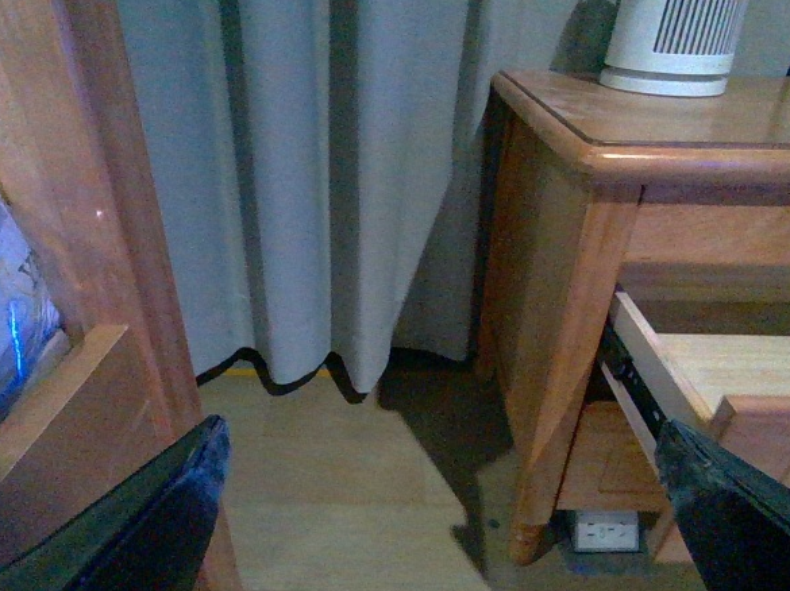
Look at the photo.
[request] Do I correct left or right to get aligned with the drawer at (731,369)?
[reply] Right
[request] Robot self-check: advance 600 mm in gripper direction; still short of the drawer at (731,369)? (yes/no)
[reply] No
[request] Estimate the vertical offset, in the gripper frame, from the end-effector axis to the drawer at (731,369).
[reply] Down by 163 mm
